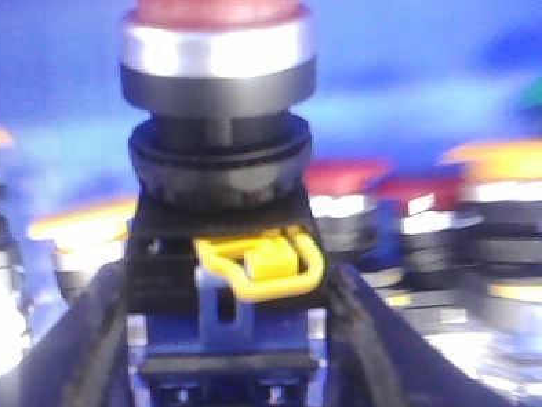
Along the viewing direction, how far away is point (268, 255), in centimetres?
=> 11.3 centimetres
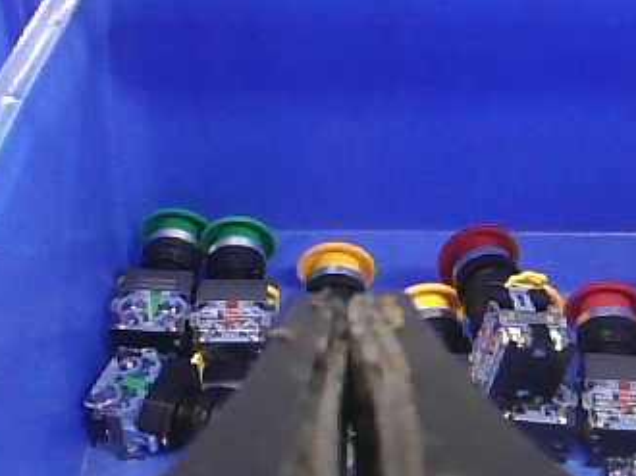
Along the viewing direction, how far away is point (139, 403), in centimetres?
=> 39.7 centimetres
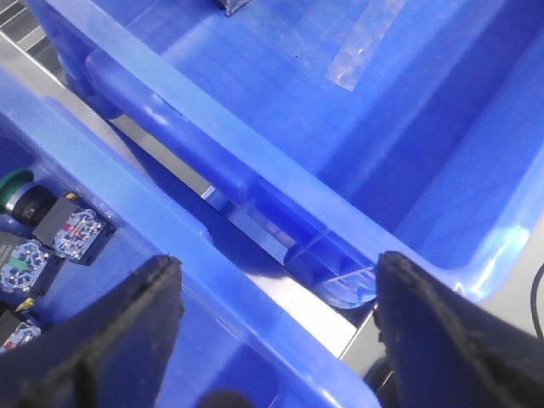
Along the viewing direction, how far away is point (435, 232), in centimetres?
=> 25.3 centimetres
